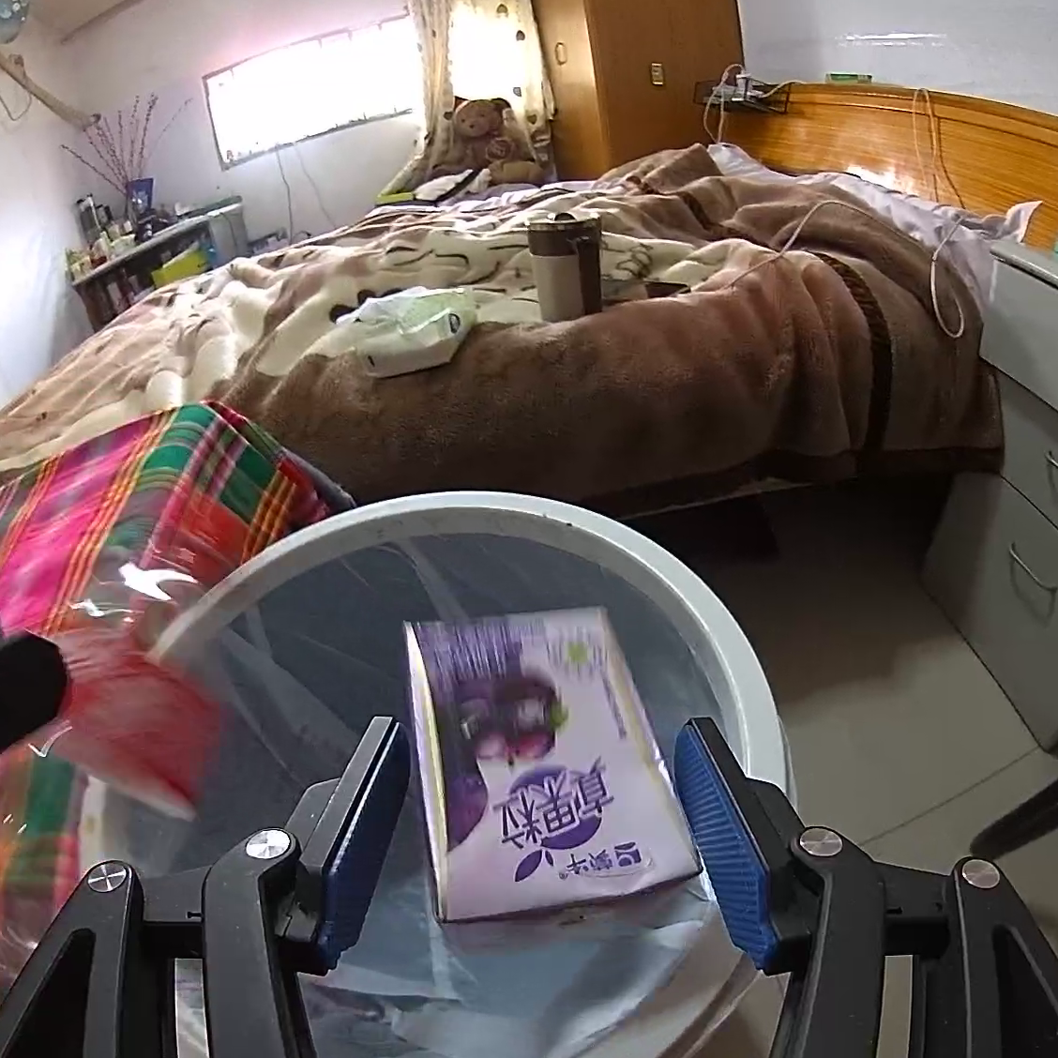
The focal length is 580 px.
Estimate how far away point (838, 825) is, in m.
0.58
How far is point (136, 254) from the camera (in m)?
1.65
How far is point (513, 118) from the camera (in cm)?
183.0
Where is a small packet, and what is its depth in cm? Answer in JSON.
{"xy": [551, 802], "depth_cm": 10.4}
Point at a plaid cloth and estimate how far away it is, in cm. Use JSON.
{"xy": [192, 484], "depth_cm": 34.2}
